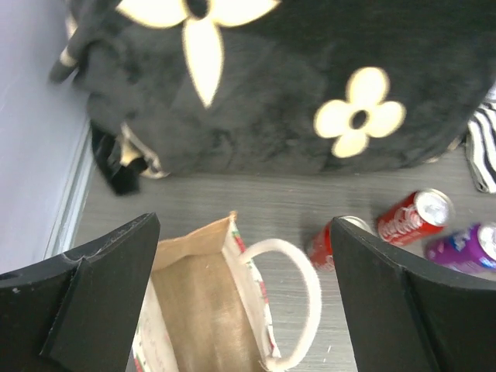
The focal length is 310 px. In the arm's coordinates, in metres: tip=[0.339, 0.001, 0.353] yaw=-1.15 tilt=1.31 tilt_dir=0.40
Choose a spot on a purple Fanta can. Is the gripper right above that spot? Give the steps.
Purple Fanta can: pixel (467, 251)
Going straight down, the gripper lands at: (229, 291)
Error right in the image: about 0.326 m
Error up in the image: about 0.046 m
Image right, in the arm's axes = (cos(yaw), sin(yaw)) = (cos(-1.15), sin(-1.15)) = (0.408, -0.913)
Image up, in the arm's axes = (-sin(yaw), cos(yaw)) = (0.913, 0.408)
Move = error right * image right + error up * image up = 0.326 * (0.408, -0.913) + 0.046 * (0.913, 0.408) = (0.175, -0.279) m
Target = tip + move = (0.339, 0.001) + (0.175, -0.279) = (0.514, -0.278) m
Distance to move = sqrt(0.175^2 + (-0.279)^2) = 0.329 m
Lined up (within 0.02 m)? 0.329 >= 0.02, so no
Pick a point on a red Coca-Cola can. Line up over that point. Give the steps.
Red Coca-Cola can: pixel (422, 213)
Going straight down, the gripper lands at: (229, 291)
Error right in the image: about 0.258 m
Error up in the image: about 0.091 m
Image right, in the arm's axes = (cos(yaw), sin(yaw)) = (cos(-1.15), sin(-1.15)) = (0.408, -0.913)
Image up, in the arm's axes = (-sin(yaw), cos(yaw)) = (0.913, 0.408)
Move = error right * image right + error up * image up = 0.258 * (0.408, -0.913) + 0.091 * (0.913, 0.408) = (0.188, -0.198) m
Target = tip + move = (0.339, 0.001) + (0.188, -0.198) = (0.527, -0.197) m
Distance to move = sqrt(0.188^2 + (-0.198)^2) = 0.273 m
Lined up before moving (within 0.02 m)? 0.273 >= 0.02, so no
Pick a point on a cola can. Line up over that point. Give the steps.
Cola can: pixel (319, 248)
Going straight down, the gripper lands at: (229, 291)
Error right in the image: about 0.123 m
Error up in the image: about 0.051 m
Image right, in the arm's axes = (cos(yaw), sin(yaw)) = (cos(-1.15), sin(-1.15)) = (0.408, -0.913)
Image up, in the arm's axes = (-sin(yaw), cos(yaw)) = (0.913, 0.408)
Move = error right * image right + error up * image up = 0.123 * (0.408, -0.913) + 0.051 * (0.913, 0.408) = (0.097, -0.091) m
Target = tip + move = (0.339, 0.001) + (0.097, -0.091) = (0.436, -0.090) m
Distance to move = sqrt(0.097^2 + (-0.091)^2) = 0.133 m
Lined up before moving (within 0.02 m)? 0.133 >= 0.02, so no
